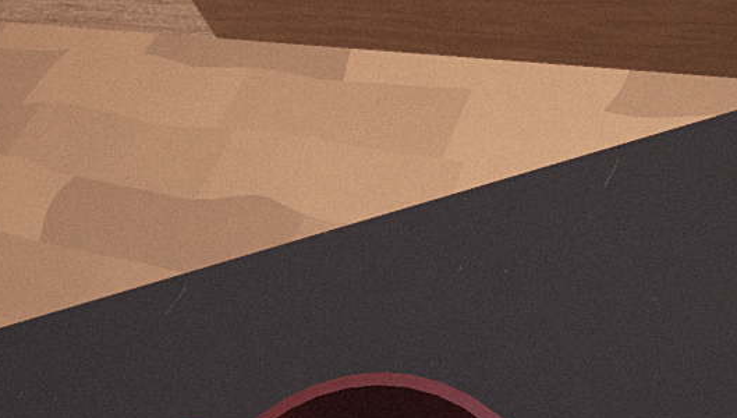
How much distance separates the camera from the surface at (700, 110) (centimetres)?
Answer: 28.1 centimetres.
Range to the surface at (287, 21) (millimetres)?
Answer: 840 millimetres.
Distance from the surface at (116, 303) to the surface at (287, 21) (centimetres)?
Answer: 58.2 centimetres.
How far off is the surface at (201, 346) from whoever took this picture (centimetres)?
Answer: 29.5 centimetres.
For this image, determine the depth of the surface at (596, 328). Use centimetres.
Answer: 24.5 centimetres.
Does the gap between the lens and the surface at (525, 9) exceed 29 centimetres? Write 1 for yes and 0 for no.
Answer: 1
